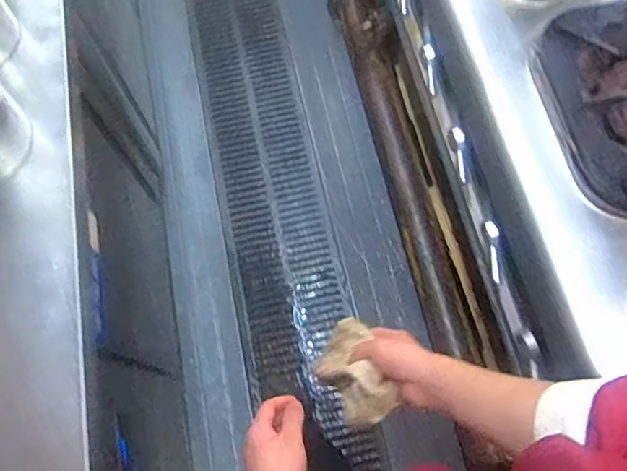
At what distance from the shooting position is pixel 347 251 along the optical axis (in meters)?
1.56

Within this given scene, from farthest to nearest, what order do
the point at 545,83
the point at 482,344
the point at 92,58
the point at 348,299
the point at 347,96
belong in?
the point at 347,96 → the point at 348,299 → the point at 482,344 → the point at 92,58 → the point at 545,83

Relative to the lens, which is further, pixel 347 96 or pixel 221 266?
pixel 347 96

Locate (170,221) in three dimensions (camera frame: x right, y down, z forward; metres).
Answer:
(-0.386, -0.039, 1.498)

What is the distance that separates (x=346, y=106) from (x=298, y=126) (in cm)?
15.6

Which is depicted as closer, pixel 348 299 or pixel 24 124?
pixel 24 124

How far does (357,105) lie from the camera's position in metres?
1.68

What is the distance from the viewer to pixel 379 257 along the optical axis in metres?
1.55

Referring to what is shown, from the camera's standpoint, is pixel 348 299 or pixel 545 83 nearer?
pixel 545 83

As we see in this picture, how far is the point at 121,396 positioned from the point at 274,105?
1.07 m

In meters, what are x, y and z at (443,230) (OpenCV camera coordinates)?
(0.314, -0.013, 1.369)

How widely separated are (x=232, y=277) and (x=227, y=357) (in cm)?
21.4

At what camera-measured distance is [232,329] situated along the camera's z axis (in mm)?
1498

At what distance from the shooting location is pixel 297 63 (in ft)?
5.73

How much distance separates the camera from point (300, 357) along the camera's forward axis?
1507mm

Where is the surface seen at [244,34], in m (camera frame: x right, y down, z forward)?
(-0.224, -0.650, 1.771)

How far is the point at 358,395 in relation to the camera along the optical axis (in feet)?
2.17

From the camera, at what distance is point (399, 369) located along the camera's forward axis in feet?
2.07

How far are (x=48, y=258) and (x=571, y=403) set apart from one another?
0.62 meters

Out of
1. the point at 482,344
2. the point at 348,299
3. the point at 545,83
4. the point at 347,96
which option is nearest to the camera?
the point at 545,83

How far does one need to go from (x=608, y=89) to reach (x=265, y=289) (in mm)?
1006

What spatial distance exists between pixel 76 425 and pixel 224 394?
2.613 feet

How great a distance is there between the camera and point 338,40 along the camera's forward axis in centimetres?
173.5
